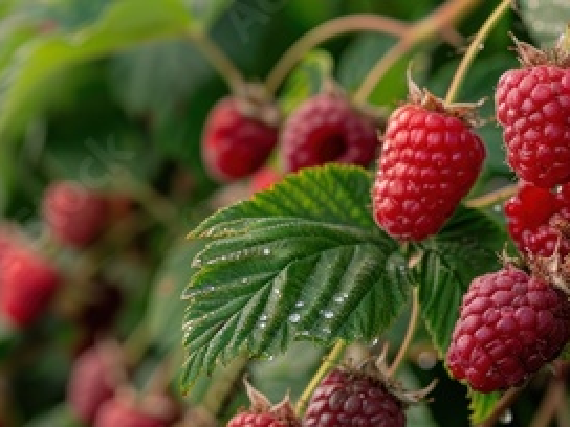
For my lab report, what is the width of the raspberry at pixel (424,168) in cm? Leave out the unit. Answer: 1.5
How far is the raspberry at pixel (424,168) from where the picture was taken in cm? Leave out the unit. Answer: 33.3
Which is the more faraway one, the green leaf at pixel (292,271) or the green stem at pixel (327,34)? Answer: green stem
What's the green leaf at pixel (292,271)'s width in cm? Leave out the unit. Answer: 3.5
I'm curious how long the raspberry at pixel (424,168) is. Report lengths in cm. Leave out the unit. Answer: 2.2
